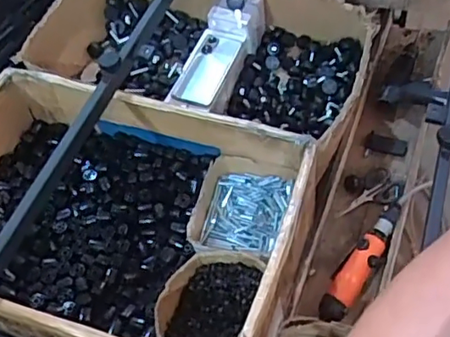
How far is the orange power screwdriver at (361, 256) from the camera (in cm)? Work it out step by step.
Edges: (401, 205), (320, 318)
Real span parallel to the image plane ≈ 21.3 cm
Span in pixels = √((401 − 320)² + (318 − 205)²) = 139 px
Focal length ≈ 570 px
Depth = focal length × real span ÷ span in pixels = 570 × 21.3 ÷ 139 = 87.3 cm
